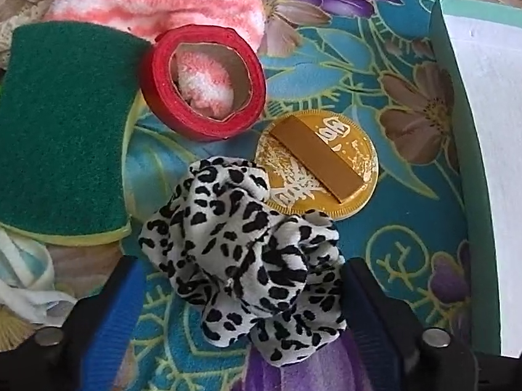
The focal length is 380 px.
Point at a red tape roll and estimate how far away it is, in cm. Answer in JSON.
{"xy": [161, 96], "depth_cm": 14.5}
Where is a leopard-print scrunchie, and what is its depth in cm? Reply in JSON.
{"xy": [261, 273], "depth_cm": 10.0}
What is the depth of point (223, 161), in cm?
13.4
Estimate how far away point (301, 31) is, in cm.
21.4
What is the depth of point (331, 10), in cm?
22.3
